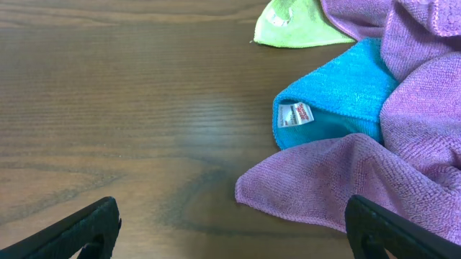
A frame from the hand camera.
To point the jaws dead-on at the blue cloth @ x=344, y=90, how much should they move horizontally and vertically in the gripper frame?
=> 9.9cm to the right and 1.8cm up to line up with the blue cloth.
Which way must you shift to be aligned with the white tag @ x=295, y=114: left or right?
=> Right, no doubt.
